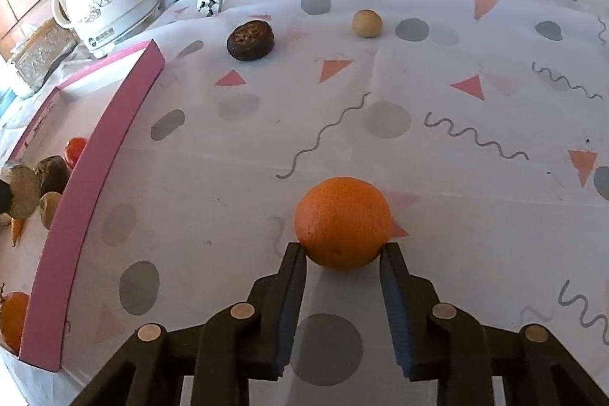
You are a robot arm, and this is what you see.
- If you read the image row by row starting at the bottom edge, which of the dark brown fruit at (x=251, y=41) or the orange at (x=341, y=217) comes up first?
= the orange
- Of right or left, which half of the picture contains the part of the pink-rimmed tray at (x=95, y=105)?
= left
